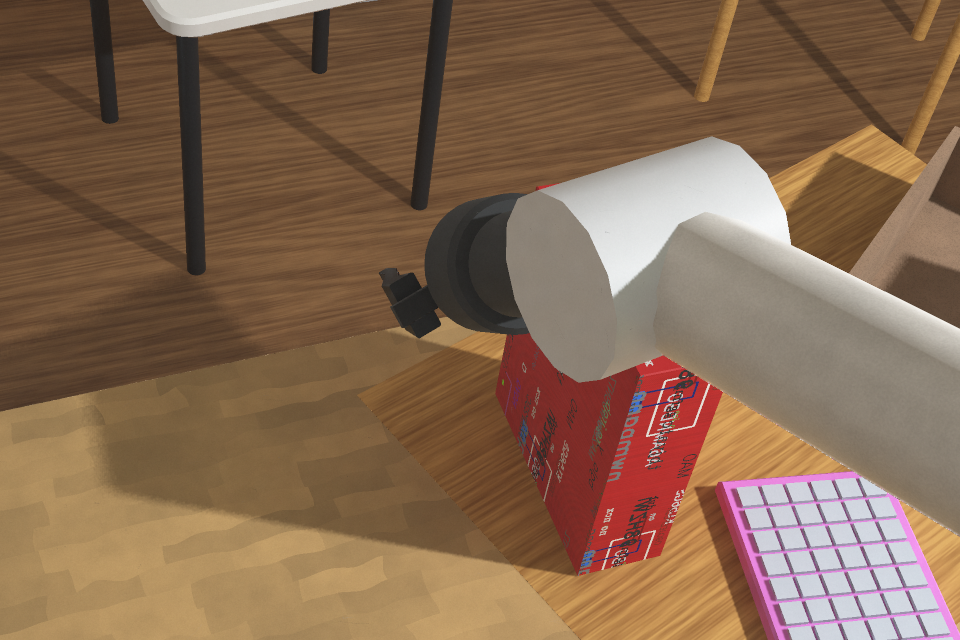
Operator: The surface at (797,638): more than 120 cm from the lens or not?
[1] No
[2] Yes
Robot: 1
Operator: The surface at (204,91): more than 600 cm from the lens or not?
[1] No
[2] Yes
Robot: 1
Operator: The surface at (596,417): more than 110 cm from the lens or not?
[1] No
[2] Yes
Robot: 1
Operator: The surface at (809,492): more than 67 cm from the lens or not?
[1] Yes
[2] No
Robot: 1
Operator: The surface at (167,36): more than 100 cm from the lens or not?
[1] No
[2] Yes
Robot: 2
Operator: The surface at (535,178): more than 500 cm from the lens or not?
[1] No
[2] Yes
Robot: 1
